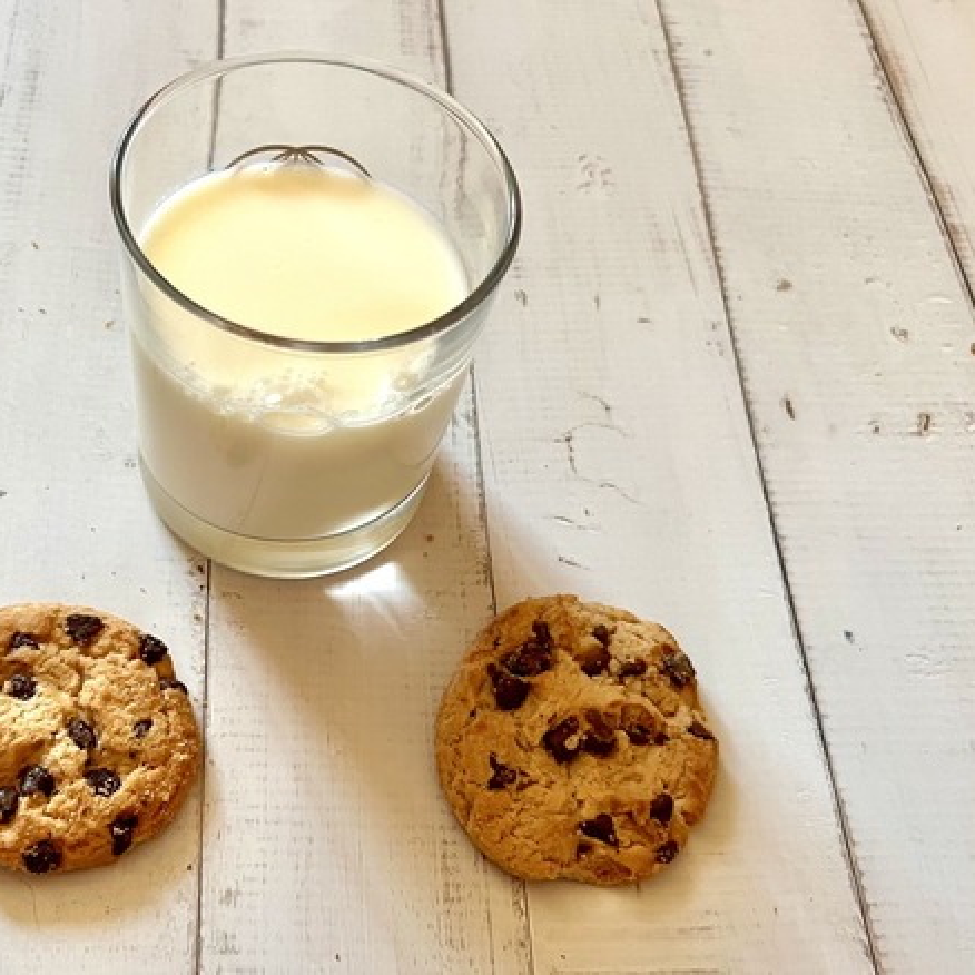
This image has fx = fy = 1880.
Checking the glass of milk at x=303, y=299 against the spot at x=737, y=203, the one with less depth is the glass of milk at x=303, y=299.
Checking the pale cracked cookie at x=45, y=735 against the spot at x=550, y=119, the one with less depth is the pale cracked cookie at x=45, y=735.
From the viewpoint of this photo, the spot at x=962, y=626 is 43.5 centimeters away.
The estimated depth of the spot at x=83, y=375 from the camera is 45.8 centimeters.
